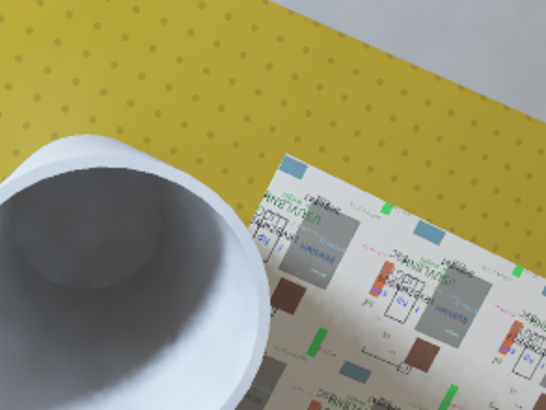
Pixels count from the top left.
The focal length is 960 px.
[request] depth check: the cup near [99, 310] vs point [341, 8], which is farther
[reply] point [341, 8]
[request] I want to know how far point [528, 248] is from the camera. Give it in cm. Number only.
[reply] 37.0
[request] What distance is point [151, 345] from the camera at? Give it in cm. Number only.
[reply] 28.6
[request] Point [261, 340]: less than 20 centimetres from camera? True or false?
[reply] False
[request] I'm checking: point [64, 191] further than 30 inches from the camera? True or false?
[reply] False
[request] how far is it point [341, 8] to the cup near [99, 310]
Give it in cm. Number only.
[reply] 71.3
